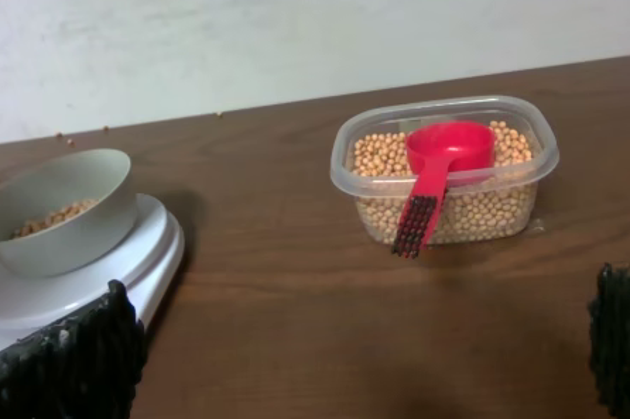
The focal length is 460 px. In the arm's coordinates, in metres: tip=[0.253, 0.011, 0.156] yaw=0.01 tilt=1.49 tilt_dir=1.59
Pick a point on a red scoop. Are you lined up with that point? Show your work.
Red scoop: at (432, 165)
Spot straight below the gripper: below the image
Gap right in the image: about 0.037 m
Gap up in the image: about 0.193 m
Image right, in the arm's axes = (cos(yaw), sin(yaw)) = (cos(0.01), sin(0.01)) = (1.000, 0.010)
Image up, in the arm's axes = (-sin(yaw), cos(yaw)) = (-0.010, 1.000)
Move = gap right * image right + gap up * image up = 0.037 * (1.000, 0.010) + 0.193 * (-0.010, 1.000) = (0.035, 0.193) m
Goal = tip + move = (0.253, 0.011) + (0.035, 0.193) = (0.288, 0.204) m
Length of the move = sqrt(0.035^2 + 0.193^2) = 0.196 m
Lined up (within 0.02 m)? 0.196 >= 0.02, so no
